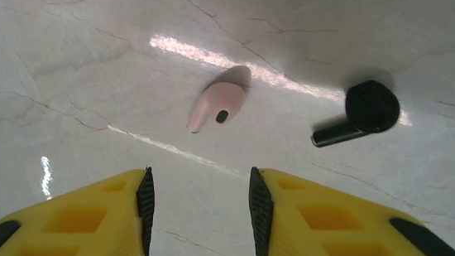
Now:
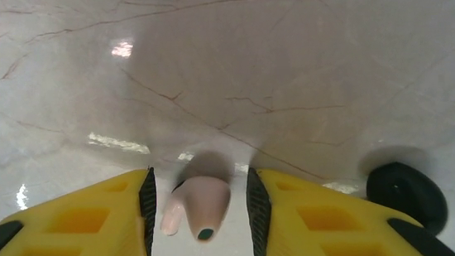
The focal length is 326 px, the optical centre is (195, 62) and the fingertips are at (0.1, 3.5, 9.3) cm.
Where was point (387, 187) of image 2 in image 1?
[361, 100]
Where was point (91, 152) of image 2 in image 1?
[146, 58]
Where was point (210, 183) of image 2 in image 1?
[230, 88]
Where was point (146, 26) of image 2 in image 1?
out of view
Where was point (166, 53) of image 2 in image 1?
out of view
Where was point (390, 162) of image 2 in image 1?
[366, 80]
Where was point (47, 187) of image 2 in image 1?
[106, 88]
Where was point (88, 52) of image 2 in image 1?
out of view
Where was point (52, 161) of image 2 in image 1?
[115, 64]
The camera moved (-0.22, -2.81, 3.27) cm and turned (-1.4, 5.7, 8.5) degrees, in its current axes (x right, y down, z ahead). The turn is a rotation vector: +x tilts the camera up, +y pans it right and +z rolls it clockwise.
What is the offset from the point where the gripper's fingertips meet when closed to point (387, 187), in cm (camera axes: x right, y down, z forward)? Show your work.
Match in image 1: (361, 100)
Lens distortion: small
Without the rotation = (361, 100) rotated by (1.4, -5.7, -8.5) degrees = (325, 69)
Disparity in y = 69 - 187 = -118 px
Pixels from centre = 69 - 62 = 7 px
Depth = (focal length * move down - pixels from centre * move ahead) / disparity = (326 * (-2.81) - 7 * 3.27) / (-118) = (-916.06 - 22.89) / (-118) = -938.95 / (-118) = 8.0 cm
Right of the camera = (x - centre x) * depth / focal length = (387 - 195) * 8.0 / 326 = 4.7 cm
Down from the camera = (y - centre y) * depth / focal length = (187 - 62) * 8.0 / 326 = 3.1 cm
From the fingertips = (right, down, depth) - fingertips = (4.7, 3.1, 8.0) - (0.1, 3.5, 9.3) = (4.6, -0.4, -1.3) cm
Would the fingertips close on that exact spot? maybe
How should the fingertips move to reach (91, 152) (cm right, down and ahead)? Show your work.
Match in image 1: (146, 58)
Lens distortion: small
Without the rotation = (146, 58) rotated by (1.4, -5.7, -8.5) degrees = (112, 60)
Disparity in y = 60 - 152 = -92 px
Pixels from centre = 60 - 62 = -2 px
Depth = (focal length * move down - pixels from centre * move ahead) / disparity = (326 * (-2.81) - (-2) * 3.27) / (-92) = (-916.06 - (-6.54)) / (-92) = -909.52 / (-92) = 9.9 cm
Right of the camera = (x - centre x) * depth / focal length = (91 - 195) * 9.9 / 326 = -3.2 cm
Down from the camera = (y - centre y) * depth / focal length = (152 - 62) * 9.9 / 326 = 2.7 cm
From the fingertips = (right, down, depth) - fingertips = (-3.2, 2.7, 9.9) - (0.1, 3.5, 9.3) = (-3.3, -0.8, 0.6) cm
Would the fingertips close on that exact spot? maybe
